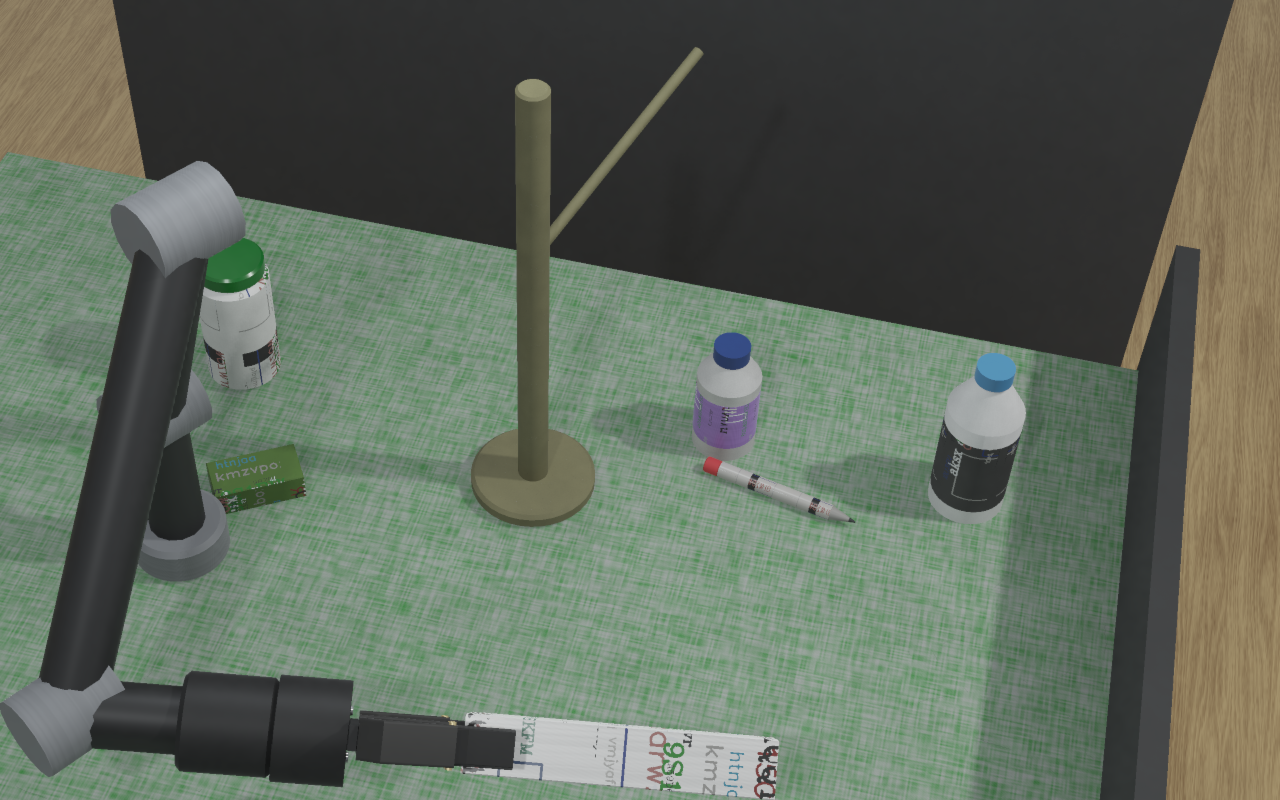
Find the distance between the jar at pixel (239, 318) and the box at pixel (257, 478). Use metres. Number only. 0.14
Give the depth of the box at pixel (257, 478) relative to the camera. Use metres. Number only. 1.57
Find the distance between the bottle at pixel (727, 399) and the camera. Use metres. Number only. 1.58
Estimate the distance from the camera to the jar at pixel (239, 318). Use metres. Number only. 1.60
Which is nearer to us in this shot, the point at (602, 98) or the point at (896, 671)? point at (896, 671)
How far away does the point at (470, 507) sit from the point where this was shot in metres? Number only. 1.59
